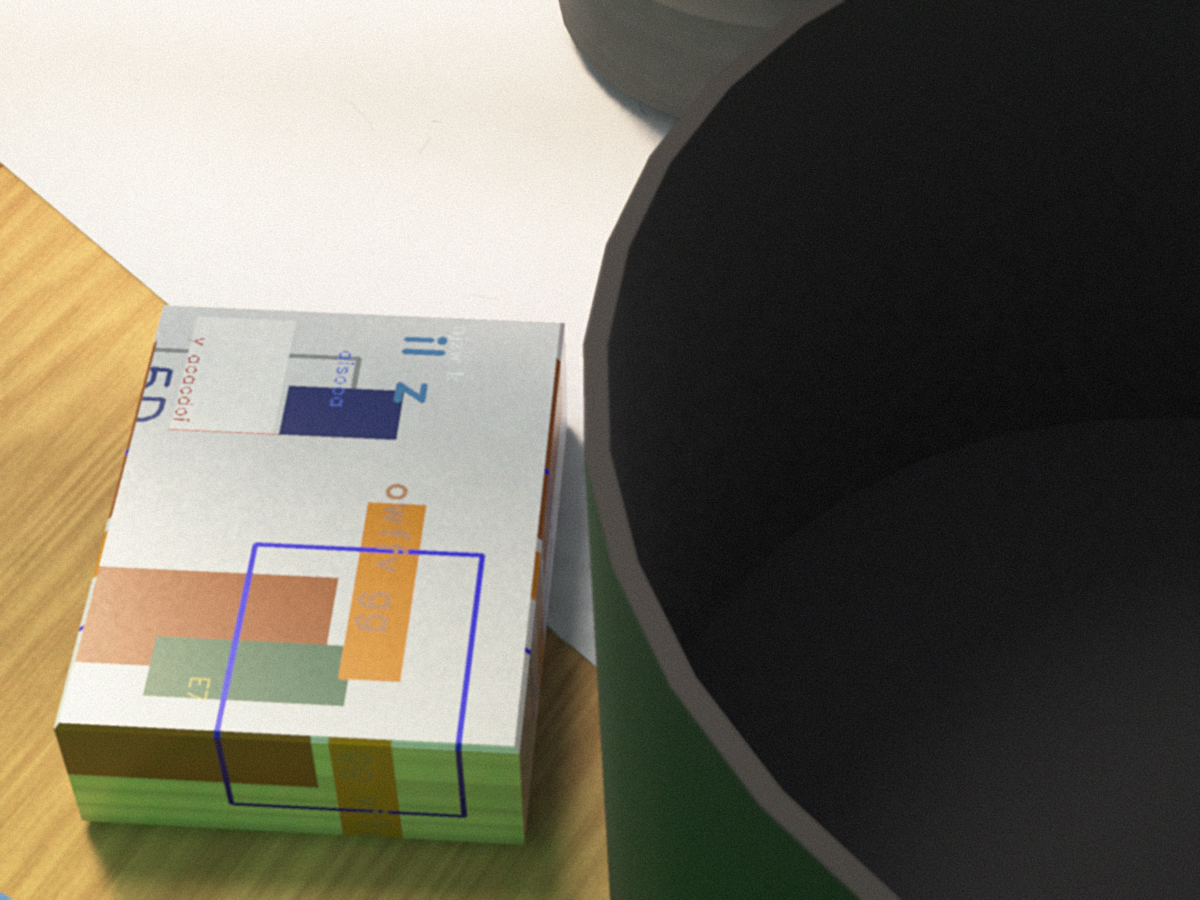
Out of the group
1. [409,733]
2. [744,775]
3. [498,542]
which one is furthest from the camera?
[498,542]

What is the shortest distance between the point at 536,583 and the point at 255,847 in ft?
0.20

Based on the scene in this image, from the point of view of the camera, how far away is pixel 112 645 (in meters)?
0.38

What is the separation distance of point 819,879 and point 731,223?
0.12m

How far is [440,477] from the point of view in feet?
1.30

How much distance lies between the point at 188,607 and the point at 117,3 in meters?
0.19

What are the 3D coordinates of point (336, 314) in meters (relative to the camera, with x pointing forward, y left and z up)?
(0.421, 0.046, 0.023)

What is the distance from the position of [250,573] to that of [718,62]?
0.15 metres

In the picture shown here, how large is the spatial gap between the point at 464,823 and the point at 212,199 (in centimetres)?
15.8

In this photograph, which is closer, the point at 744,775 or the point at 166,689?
the point at 744,775

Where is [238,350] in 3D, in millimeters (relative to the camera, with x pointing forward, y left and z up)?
(415, 62, 17)

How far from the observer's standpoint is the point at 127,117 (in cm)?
49.6

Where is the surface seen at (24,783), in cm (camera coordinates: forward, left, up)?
(39.1, 9.3, -5.4)

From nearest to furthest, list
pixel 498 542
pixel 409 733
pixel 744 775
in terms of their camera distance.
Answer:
pixel 744 775
pixel 409 733
pixel 498 542

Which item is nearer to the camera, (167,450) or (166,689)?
(166,689)

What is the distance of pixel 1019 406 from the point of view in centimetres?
42.8

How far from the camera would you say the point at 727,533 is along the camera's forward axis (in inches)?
15.58

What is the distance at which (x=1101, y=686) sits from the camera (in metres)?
0.40

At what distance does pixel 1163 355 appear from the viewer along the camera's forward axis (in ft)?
1.39

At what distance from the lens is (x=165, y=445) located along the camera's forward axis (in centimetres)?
40.1

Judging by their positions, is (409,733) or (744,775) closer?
(744,775)

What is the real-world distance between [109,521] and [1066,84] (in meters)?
0.17

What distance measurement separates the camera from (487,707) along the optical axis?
36.6 centimetres
